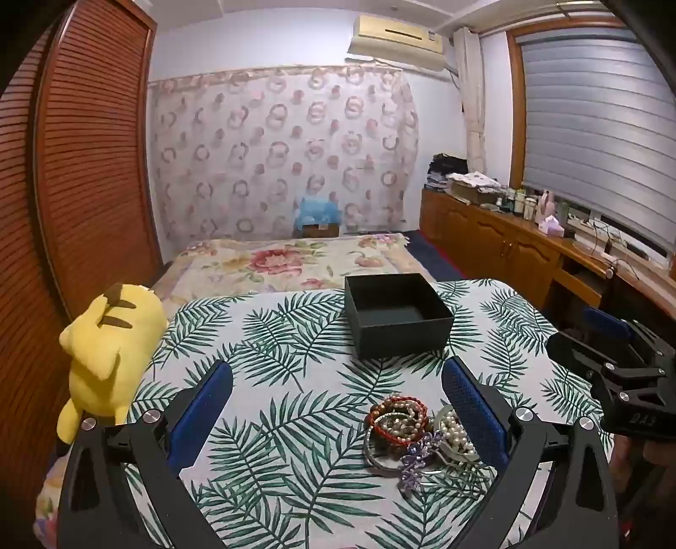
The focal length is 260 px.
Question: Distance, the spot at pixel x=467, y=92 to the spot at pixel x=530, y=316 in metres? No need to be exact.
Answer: 2.3 meters.

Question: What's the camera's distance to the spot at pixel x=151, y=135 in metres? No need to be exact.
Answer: 1.5 meters.

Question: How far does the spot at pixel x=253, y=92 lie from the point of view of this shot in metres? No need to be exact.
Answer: 1.6 meters.

